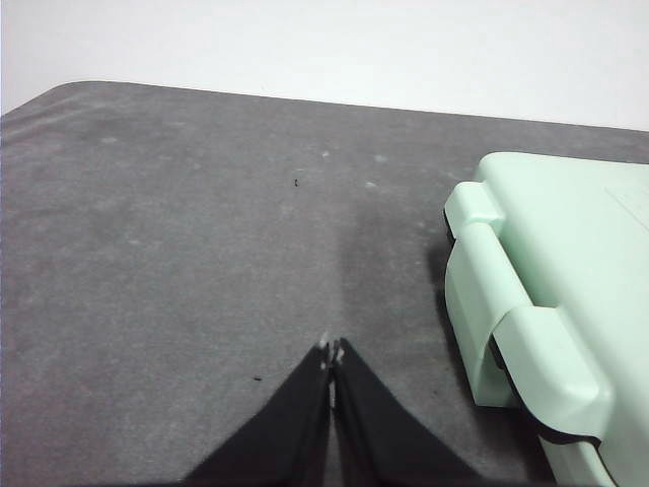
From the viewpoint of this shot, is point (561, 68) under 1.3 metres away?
yep
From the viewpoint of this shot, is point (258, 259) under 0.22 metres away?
nope
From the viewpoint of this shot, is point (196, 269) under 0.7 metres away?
yep
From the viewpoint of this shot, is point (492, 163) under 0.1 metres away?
nope
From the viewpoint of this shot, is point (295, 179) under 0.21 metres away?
nope
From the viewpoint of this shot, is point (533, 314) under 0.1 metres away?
nope
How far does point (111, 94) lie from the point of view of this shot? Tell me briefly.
The distance between the lens and point (111, 94) is 0.629 metres.
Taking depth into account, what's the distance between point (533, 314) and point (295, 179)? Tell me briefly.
The actual distance between point (533, 314) and point (295, 179) is close to 0.308 metres.
